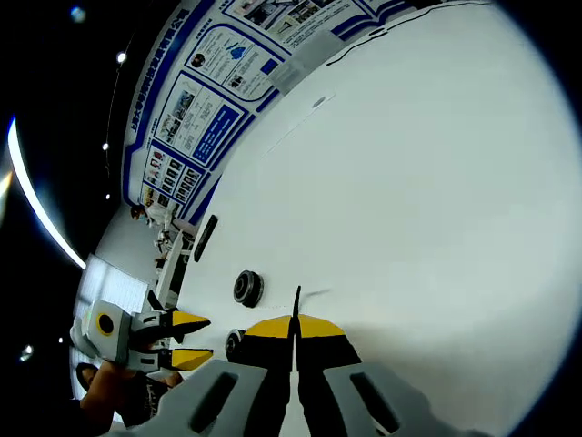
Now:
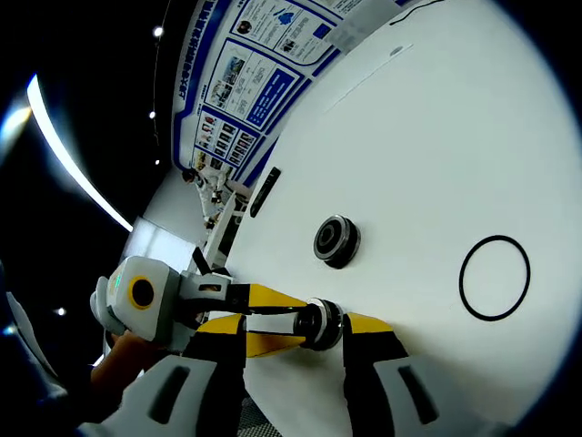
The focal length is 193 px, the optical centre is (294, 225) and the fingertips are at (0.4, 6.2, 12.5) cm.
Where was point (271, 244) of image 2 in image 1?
[210, 287]
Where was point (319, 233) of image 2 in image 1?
[236, 283]
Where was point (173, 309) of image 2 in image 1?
[128, 339]
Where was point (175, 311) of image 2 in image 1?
[130, 341]
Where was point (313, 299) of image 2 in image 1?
[234, 330]
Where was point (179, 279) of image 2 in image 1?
[130, 318]
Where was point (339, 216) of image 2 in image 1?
[247, 271]
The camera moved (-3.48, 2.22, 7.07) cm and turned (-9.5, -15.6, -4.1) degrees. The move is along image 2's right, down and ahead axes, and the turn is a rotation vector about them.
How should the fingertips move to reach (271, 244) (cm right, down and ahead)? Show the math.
Same point in image 1: (210, 287)
Lens distortion: small
With the camera's turn undone = (210, 287) rotated by (9.5, 15.6, 4.1) degrees = (266, 246)
Parallax in x = 266 - 271 = -5 px, too small to triangulate
Estimated depth: about 32.8 cm
Right of the camera = (x - centre x) * depth / focal length = (271 - 294) * 32.8 / 193 = -3.9 cm
Down from the camera = (y - centre y) * depth / focal length = (244 - 225) * 32.8 / 193 = 3.2 cm
Offset = (right, down, depth) - fingertips = (-3.9, 3.2, 32.8) - (0.4, 6.2, 12.5) = (-4.3, -3.0, 20.3) cm
If I closed now, would that point be between the fingertips? no
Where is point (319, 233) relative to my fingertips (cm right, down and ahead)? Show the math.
Same point in image 1: (236, 283)
Lens distortion: too large to triangulate
Estimated depth: about 17.6 cm
Right of the camera = (x - centre x) * depth / focal length = (319 - 294) * 17.6 / 193 = 2.3 cm
Down from the camera = (y - centre y) * depth / focal length = (233 - 225) * 17.6 / 193 = 0.7 cm
Offset = (right, down, depth) - fingertips = (2.3, 0.7, 17.6) - (0.4, 6.2, 12.5) = (1.9, -5.5, 5.1) cm
If I closed now, would that point be between the fingertips? no
